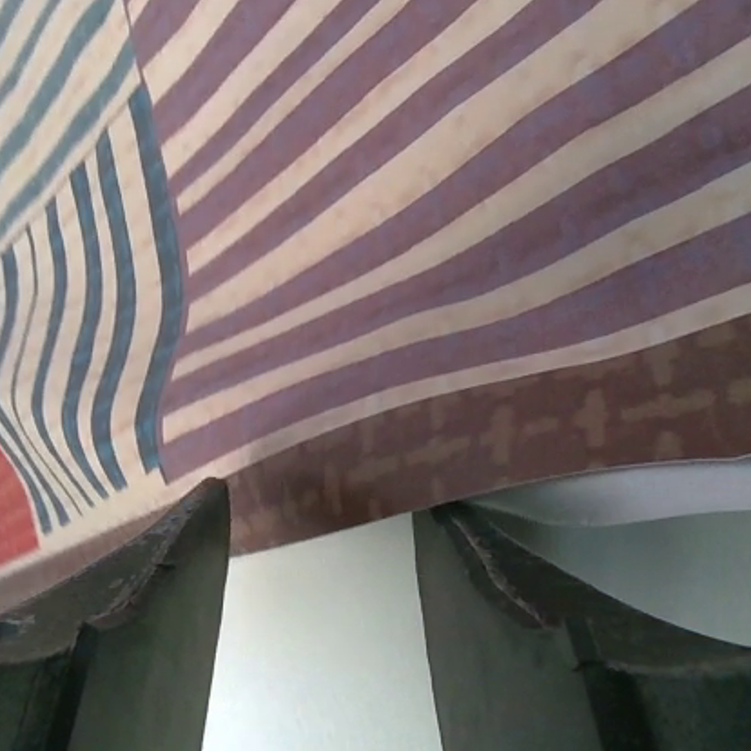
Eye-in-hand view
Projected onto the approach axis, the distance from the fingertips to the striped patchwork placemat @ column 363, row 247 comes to 1.8 inches.
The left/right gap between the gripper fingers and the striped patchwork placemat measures 0.4 inches to the right.
